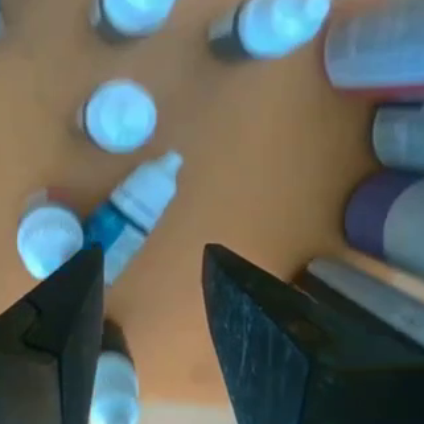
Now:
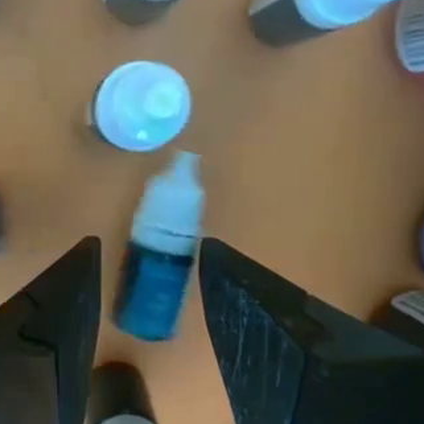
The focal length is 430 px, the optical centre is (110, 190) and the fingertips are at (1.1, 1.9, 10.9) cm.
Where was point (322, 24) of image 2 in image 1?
[259, 55]
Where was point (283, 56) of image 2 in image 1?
[235, 73]
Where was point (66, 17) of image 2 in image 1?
[61, 40]
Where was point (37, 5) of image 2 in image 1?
[38, 31]
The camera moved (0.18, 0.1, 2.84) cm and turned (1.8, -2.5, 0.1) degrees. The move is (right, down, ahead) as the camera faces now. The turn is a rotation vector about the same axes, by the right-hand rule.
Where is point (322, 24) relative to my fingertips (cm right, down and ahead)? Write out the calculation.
In image 1: (259, 55)
Lens distortion: small
With the camera's turn undone = (259, 55) rotated by (-1.8, 2.5, -0.1) degrees = (279, 67)
Disparity in x = 279 − 322 = -43 px
Pixels from centre = 279 − 110 = 169 px
Depth = (focal length × move right − pixels from centre × move ahead) / disparity = (430 × 0.18 − 169 × 2.84) / (-43) = (77.4 − 479.96) / (-43) = -402.56 / (-43) = 9.4 cm
Right of the camera = (x − centre x) × depth / focal length = (322 − 110) × 9.4 / 430 = 4.6 cm
Down from the camera = (y − centre y) × depth / focal length = (24 − 190) × 9.4 / 430 = -3.6 cm
From the fingertips = (right, down, depth) − fingertips = (4.6, -3.6, 9.4) − (1.1, 1.9, 10.9) = (3.5, -5.5, -1.5) cm
Between the fingers? no
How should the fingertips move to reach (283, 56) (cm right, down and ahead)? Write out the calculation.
In image 1: (235, 73)
Lens distortion: small
With the camera's turn undone = (235, 73) rotated by (-1.8, 2.5, -0.1) degrees = (254, 86)
Disparity in y = 86 − 56 = 30 px
Pixels from centre = 86 − 190 = -104 px
Depth = (focal length × move down − pixels from centre × move ahead) / disparity = (430 × 0.1 − (-104) × 2.84) / 30 = (43 − (-295.36)) / 30 = 338.36 / 30 = 11.3 cm
Right of the camera = (x − centre x) × depth / focal length = (283 − 110) × 11.3 / 430 = 4.5 cm
Down from the camera = (y − centre y) × depth / focal length = (56 − 190) × 11.3 / 430 = -3.5 cm
From the fingertips = (right, down, depth) − fingertips = (4.5, -3.5, 11.3) − (1.1, 1.9, 10.9) = (3.4, -5.4, 0.4) cm
Between the fingers? no
